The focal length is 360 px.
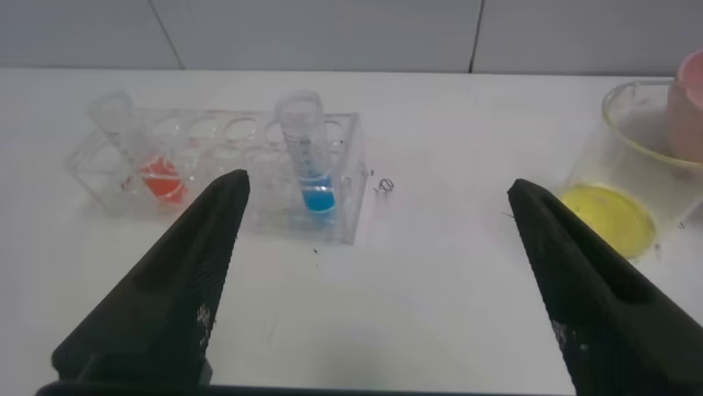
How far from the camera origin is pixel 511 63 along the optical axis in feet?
1.371

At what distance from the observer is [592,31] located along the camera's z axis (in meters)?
0.375

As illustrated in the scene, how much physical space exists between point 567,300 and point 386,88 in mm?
384

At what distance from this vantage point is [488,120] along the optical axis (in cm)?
38.1

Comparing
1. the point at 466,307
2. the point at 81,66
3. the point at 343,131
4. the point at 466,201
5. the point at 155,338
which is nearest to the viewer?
the point at 155,338

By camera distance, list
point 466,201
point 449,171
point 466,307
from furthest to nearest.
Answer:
point 449,171 → point 466,201 → point 466,307

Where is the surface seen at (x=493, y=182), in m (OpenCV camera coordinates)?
(0.133, -0.018, 0.328)

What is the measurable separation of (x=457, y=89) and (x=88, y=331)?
0.427 meters

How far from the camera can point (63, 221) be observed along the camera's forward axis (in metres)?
0.348

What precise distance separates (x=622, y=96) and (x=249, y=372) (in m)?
0.320

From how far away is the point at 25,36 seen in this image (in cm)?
50.9

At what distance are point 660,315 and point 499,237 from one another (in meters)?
0.228

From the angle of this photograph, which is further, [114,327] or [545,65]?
[545,65]

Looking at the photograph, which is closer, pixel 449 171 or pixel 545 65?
pixel 449 171

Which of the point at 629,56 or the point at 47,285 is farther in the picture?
the point at 629,56

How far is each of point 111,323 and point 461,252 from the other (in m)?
0.258

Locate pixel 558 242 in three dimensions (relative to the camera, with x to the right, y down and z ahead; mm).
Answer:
(54, 10, 91)

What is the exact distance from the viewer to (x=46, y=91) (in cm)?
51.0

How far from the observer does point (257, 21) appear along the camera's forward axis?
17.04 inches

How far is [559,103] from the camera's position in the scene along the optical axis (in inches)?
15.28

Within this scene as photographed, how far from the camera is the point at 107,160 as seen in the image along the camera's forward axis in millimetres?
402

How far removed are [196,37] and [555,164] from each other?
0.453 meters

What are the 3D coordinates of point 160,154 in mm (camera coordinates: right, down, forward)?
(-153, -39, 289)
